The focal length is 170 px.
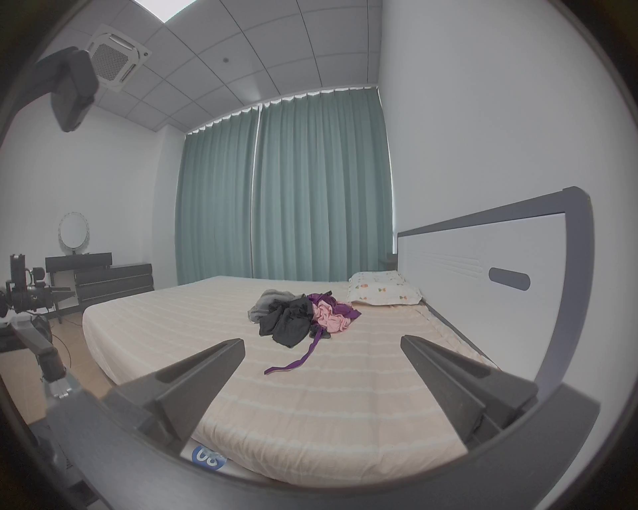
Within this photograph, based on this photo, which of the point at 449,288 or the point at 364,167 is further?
the point at 364,167

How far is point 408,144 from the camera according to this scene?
1083mm

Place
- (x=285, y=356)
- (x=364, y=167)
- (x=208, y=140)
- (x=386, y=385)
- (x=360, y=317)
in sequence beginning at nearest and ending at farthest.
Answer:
1. (x=386, y=385)
2. (x=285, y=356)
3. (x=360, y=317)
4. (x=364, y=167)
5. (x=208, y=140)

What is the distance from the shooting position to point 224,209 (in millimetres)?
2196

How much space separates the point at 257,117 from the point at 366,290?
270.7cm

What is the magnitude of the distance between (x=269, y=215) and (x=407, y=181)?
5.155 feet

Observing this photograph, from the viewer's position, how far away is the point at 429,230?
32.91 inches

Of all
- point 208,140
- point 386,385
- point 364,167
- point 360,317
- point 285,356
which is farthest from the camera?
point 208,140

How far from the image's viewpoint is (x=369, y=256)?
1893 millimetres

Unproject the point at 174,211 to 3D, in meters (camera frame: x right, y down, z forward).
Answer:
(-2.481, -0.756, 2.373)

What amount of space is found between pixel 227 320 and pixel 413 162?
59.32 inches

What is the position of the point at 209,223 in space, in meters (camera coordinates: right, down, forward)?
(-1.615, -0.474, 2.268)

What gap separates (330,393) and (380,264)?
169.2cm

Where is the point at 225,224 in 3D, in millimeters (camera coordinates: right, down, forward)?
(-1294, -428, 2206)

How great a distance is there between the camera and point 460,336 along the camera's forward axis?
0.479m

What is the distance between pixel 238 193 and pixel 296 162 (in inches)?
34.67

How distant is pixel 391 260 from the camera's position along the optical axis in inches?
64.24

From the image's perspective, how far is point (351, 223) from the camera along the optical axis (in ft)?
6.222

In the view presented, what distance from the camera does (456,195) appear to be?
1.869ft

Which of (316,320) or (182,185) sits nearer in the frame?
(316,320)

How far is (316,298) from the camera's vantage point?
77.9 cm

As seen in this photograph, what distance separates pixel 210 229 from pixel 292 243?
52.02 inches
